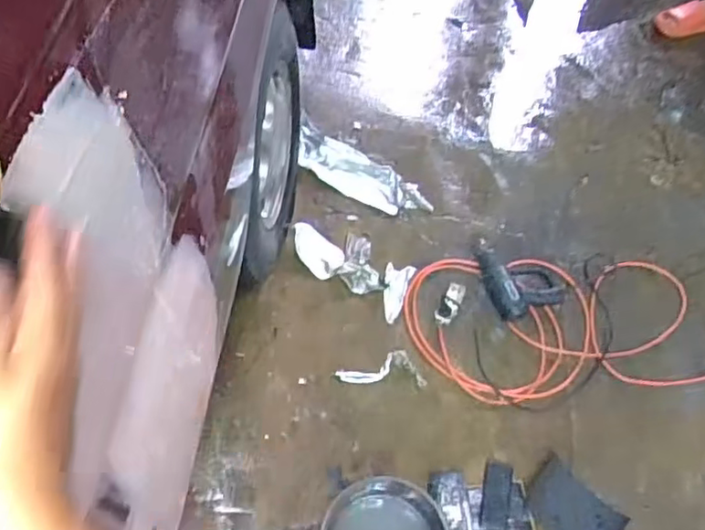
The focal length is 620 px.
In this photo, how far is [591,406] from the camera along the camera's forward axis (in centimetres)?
164.9

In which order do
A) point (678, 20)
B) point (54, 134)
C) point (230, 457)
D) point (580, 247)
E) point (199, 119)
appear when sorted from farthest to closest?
point (678, 20), point (580, 247), point (230, 457), point (199, 119), point (54, 134)

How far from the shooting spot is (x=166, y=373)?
2.227 ft

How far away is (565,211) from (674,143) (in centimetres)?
48.6

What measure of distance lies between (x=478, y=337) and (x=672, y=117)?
1.02 metres

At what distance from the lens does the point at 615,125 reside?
1954 millimetres

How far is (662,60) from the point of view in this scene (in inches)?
81.18

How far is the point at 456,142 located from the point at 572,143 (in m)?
0.35

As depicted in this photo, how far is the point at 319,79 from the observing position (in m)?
1.89

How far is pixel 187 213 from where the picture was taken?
700 millimetres

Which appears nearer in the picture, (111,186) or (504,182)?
(111,186)

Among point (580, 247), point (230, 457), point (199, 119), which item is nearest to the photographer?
point (199, 119)

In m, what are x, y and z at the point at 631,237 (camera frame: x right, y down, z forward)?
(0.763, -0.076, 1.684)

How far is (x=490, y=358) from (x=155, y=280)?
1087 mm

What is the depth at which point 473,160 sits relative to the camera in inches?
72.38

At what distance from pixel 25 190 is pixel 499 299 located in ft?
4.37

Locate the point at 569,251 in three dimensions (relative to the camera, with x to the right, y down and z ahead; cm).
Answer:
(59.3, -3.6, 168.4)

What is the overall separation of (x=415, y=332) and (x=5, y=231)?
4.161 feet

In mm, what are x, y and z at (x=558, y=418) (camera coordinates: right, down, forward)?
(499, 371, 1494)

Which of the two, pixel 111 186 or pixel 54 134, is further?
pixel 111 186

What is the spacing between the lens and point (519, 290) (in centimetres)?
156.4

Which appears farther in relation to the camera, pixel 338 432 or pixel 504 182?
pixel 504 182

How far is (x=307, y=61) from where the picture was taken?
197.6cm
